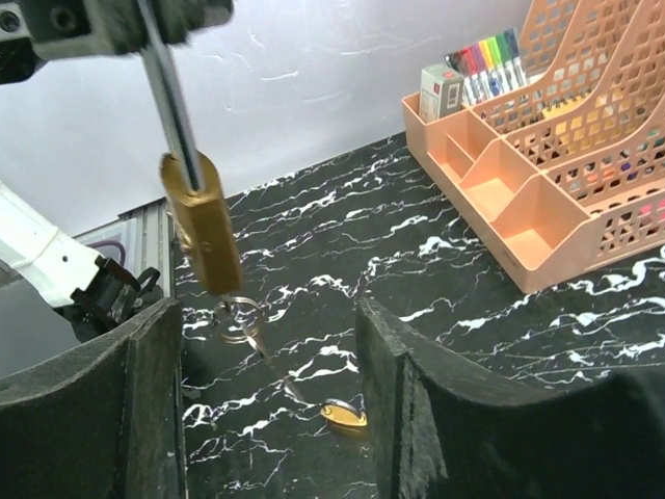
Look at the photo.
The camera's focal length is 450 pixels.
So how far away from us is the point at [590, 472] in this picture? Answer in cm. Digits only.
3.1
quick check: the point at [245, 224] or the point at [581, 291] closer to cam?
point at [581, 291]
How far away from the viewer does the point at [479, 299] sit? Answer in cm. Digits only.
52.8
